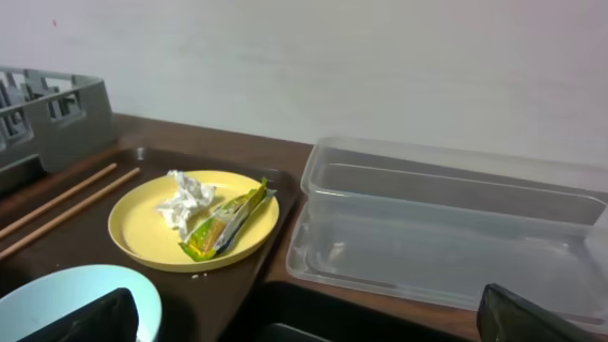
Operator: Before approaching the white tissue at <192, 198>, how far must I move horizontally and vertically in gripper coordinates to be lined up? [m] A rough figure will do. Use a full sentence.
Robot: In gripper coordinates, pointing the fingers straight at the white tissue at <192, 198> calls for a shift of 0.12 m to the left and 0.10 m down.
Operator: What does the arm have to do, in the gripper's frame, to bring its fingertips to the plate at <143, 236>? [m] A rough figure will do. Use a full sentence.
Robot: The TCP reaches the plate at <143, 236> after a tool-frame translation of 0.17 m to the left, 0.13 m down and 0.25 m forward.
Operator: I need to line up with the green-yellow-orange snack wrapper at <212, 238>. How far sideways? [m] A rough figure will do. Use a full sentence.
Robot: Measured left/right from the fingertips, the green-yellow-orange snack wrapper at <212, 238> sits 0.09 m to the left.
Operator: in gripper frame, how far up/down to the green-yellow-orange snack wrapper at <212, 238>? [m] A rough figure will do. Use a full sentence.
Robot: For the arm to point straight at the green-yellow-orange snack wrapper at <212, 238>, its up/down shift in gripper coordinates is 0.12 m down.
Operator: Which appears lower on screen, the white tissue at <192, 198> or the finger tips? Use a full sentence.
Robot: The finger tips are lower in the photo.
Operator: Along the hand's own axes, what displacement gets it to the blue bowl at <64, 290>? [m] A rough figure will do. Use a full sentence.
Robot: The fingertips will meet the blue bowl at <64, 290> after a gripper-frame move of 0.18 m to the left, 0.10 m down and 0.13 m forward.
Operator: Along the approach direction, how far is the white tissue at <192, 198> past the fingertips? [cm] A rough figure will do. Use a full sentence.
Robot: Along where the gripper points, the separation between its tips and the white tissue at <192, 198> is 28 cm.
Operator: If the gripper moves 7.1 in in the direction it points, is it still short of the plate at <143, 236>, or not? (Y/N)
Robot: Y
